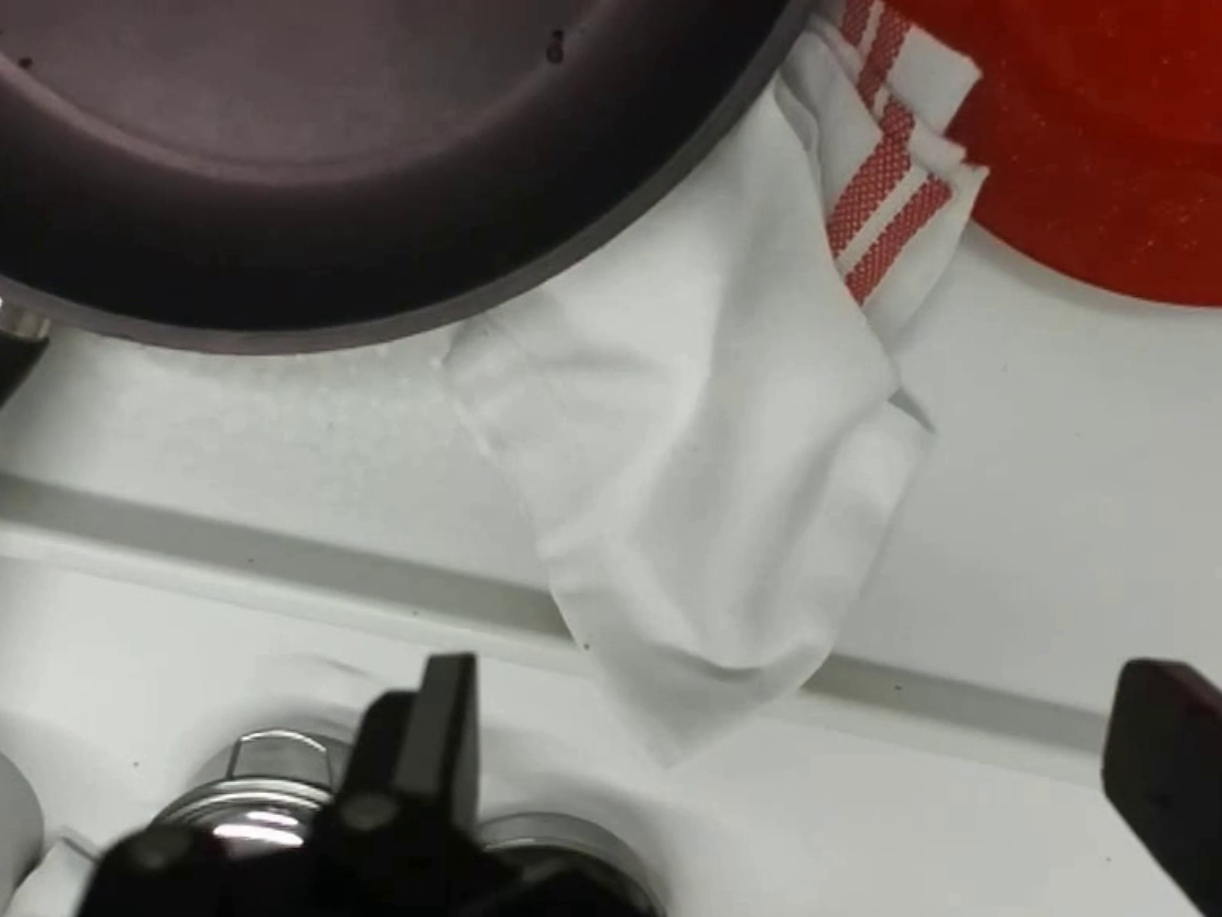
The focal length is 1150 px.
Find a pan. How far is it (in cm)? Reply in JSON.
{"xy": [197, 175], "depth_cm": 33.6}
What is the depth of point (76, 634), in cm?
40.6
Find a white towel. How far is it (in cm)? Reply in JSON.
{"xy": [678, 398], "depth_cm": 35.5}
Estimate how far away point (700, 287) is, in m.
0.340
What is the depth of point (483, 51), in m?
0.325
